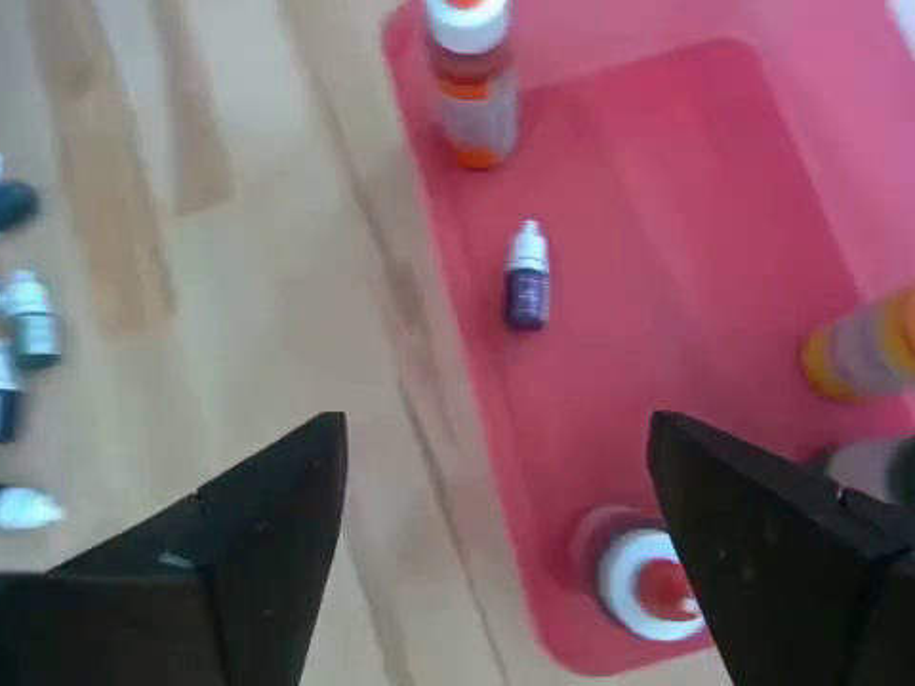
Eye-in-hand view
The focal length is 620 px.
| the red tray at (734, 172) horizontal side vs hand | Right. |
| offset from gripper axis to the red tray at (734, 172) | 11.8 centimetres to the right and 3.0 centimetres up. |
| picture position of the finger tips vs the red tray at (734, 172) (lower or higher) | Lower. |
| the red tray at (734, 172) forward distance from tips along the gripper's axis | 20.1 centimetres. |
